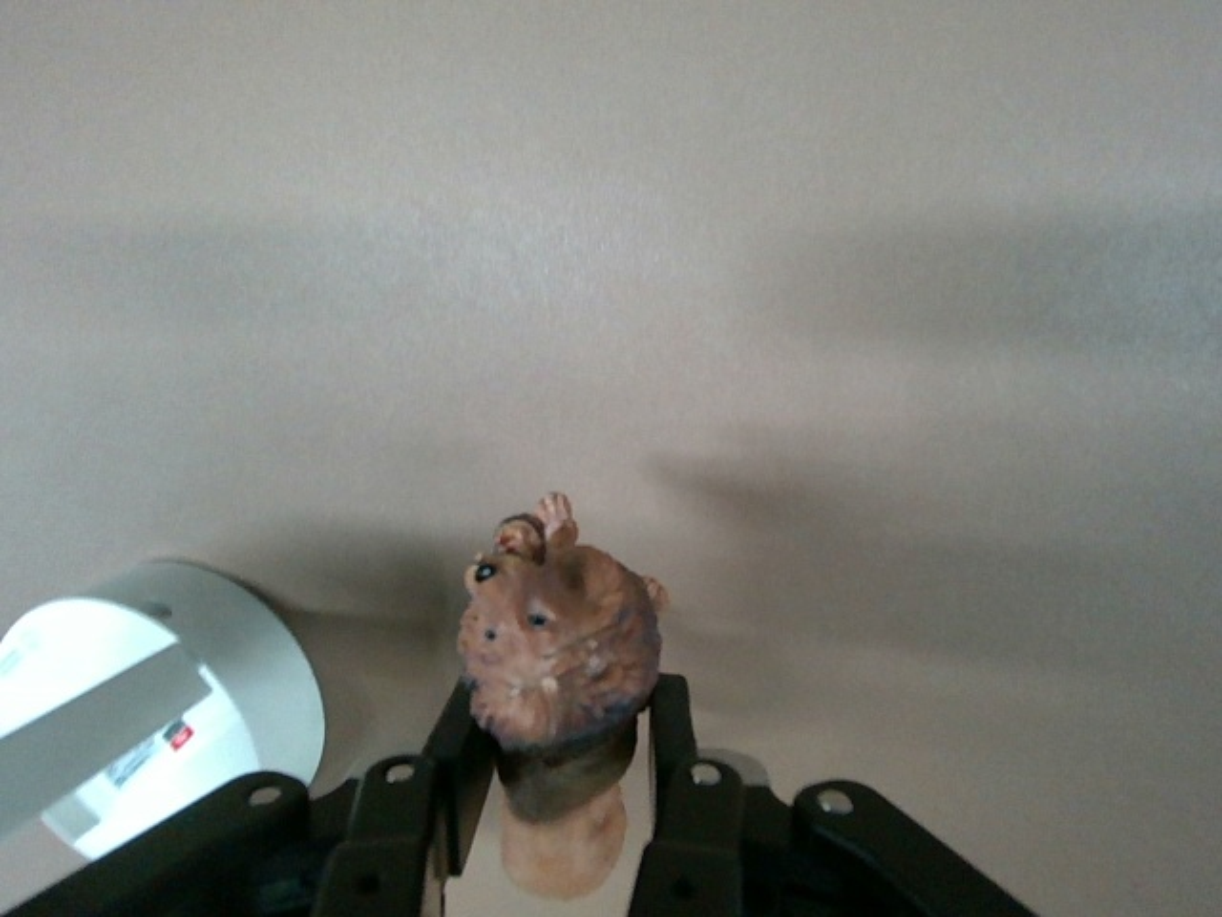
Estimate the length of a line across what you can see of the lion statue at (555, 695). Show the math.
True span: about 3.1 cm
Endpoints: (467, 685), (645, 706)
Span in pixels = sqrt((645 - 467)^2 + (706 - 685)^2) = 179 px
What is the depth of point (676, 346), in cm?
22.1
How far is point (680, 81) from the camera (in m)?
0.203
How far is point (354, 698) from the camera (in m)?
0.280
